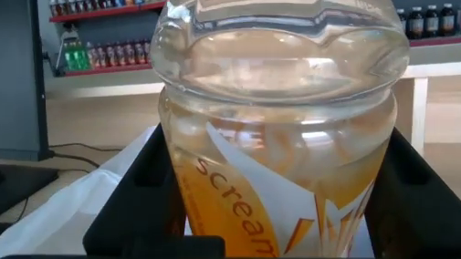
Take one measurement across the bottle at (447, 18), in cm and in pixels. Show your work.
True size ≈ 18.2 cm
Opposite edges: (447, 3), (447, 36)
Apparent size = 36 − 3 = 33 px
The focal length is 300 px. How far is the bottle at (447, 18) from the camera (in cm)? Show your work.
Depth = focal length × true size / apparent size = 300 × 18.2 / 33 = 165.5 cm
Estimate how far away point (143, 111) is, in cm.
61.4
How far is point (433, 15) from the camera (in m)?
1.67
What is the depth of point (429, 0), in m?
1.78
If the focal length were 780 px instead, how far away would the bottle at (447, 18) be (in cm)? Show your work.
Depth = focal length × true size / apparent size = 780 × 18.2 / 33 = 430.2 cm
